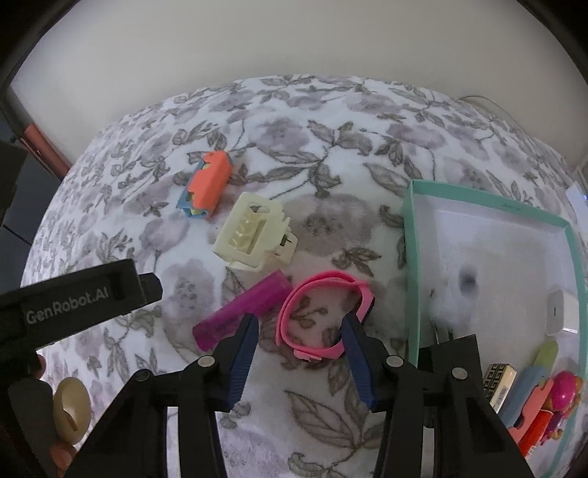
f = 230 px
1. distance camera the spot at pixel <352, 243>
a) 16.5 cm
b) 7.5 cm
a
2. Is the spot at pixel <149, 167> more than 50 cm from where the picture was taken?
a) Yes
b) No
b
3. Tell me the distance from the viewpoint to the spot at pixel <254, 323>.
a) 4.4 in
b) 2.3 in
a
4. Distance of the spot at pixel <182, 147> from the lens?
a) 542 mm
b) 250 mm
b
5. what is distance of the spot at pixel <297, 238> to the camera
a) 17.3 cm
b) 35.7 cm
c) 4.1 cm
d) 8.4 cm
a
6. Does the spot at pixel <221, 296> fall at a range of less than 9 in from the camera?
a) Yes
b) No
a
